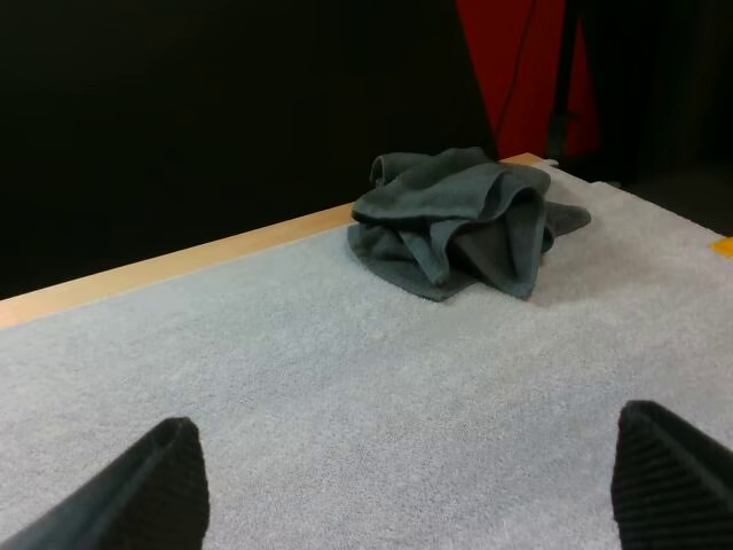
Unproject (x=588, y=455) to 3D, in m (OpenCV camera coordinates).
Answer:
(0.147, 0.119, 0.498)

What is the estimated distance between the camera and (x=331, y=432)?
20.72 inches

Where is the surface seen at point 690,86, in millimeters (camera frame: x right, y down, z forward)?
(493, -322, 1125)

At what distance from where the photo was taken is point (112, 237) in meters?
0.953

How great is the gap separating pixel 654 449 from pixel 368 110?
3.258ft

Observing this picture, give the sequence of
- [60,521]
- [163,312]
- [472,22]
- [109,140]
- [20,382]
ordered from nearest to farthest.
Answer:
[60,521], [20,382], [163,312], [109,140], [472,22]

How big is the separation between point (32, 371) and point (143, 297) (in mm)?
128

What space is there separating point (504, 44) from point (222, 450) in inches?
33.41

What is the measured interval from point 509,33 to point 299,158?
398 millimetres

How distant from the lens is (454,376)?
0.577 m

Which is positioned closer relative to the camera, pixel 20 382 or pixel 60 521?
pixel 60 521

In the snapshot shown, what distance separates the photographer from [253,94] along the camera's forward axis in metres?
0.938

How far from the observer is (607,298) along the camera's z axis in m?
0.665

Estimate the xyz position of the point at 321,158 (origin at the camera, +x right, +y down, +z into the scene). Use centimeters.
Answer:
(-8.9, -19.1, 103.4)

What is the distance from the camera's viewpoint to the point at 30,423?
547 millimetres

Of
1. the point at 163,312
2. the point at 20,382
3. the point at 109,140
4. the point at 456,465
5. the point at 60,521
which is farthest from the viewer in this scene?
the point at 109,140

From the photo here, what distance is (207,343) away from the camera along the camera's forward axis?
62.6 centimetres

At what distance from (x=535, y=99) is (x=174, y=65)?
62.4 cm

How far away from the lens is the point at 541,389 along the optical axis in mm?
559

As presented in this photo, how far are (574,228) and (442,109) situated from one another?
422 mm

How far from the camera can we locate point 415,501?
18.47 inches

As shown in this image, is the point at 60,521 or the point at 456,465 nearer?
the point at 60,521
